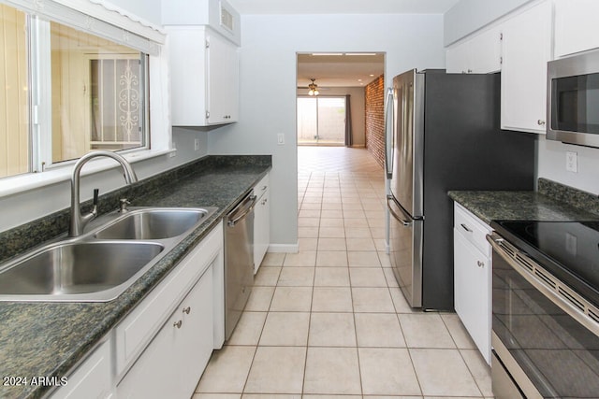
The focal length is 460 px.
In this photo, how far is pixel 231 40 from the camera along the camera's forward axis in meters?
4.11

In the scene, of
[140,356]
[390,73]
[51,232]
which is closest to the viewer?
[140,356]

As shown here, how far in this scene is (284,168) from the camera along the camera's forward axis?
467cm

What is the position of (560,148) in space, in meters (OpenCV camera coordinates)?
(1.56, -0.31, 2.74)

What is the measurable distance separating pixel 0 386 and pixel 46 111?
1.60m

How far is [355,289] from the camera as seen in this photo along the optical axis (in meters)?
3.76

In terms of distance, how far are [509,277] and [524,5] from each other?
1.67 m

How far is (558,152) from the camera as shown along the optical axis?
2764mm

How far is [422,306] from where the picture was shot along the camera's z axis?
328 centimetres

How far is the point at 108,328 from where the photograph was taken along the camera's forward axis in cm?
116

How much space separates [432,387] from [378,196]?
19.1ft

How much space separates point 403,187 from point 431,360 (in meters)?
1.32

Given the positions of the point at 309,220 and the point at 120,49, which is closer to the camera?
the point at 120,49

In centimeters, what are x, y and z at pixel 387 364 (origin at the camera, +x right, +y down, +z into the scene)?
(50, 93, 257)

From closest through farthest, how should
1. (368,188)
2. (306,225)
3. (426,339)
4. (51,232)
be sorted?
(51,232), (426,339), (306,225), (368,188)

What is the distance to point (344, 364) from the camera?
2.57 metres

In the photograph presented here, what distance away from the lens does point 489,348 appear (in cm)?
239

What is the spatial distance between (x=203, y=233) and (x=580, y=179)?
2.05m

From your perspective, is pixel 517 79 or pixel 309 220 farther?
pixel 309 220

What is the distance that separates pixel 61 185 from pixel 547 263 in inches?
80.5

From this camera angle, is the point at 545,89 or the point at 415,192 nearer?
the point at 545,89

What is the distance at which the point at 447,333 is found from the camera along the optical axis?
2961 millimetres

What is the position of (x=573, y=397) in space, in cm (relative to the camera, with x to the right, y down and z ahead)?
(85, 62, 143)
